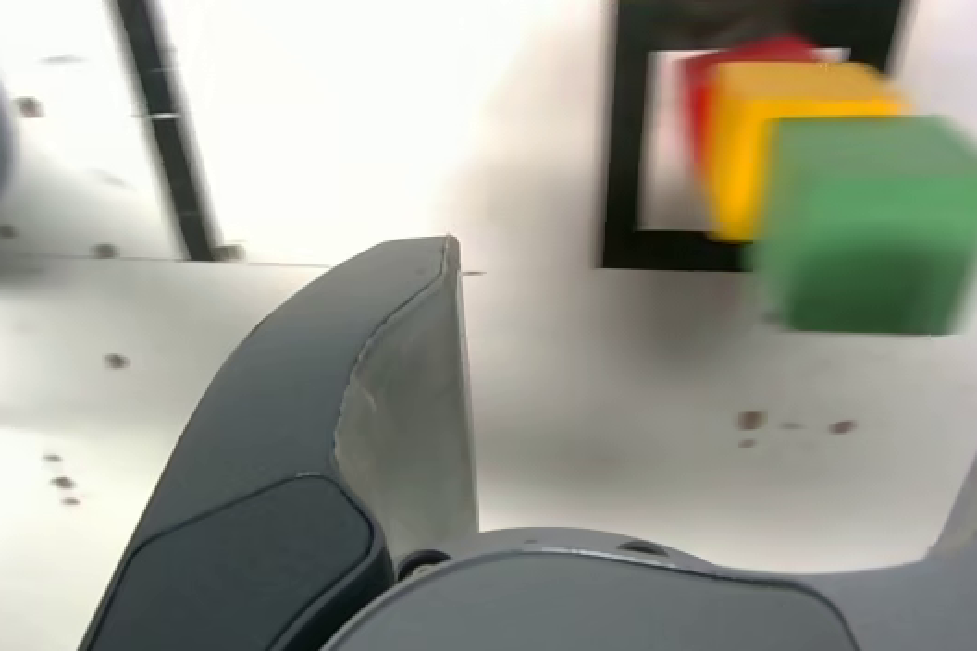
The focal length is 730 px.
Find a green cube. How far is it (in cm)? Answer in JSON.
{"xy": [883, 204], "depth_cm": 15.0}
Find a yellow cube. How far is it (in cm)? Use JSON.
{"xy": [755, 93], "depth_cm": 18.8}
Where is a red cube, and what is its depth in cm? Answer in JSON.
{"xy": [783, 47], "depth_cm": 23.4}
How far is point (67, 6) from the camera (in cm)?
28.1
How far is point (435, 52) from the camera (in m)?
0.268
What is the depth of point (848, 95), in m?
0.182
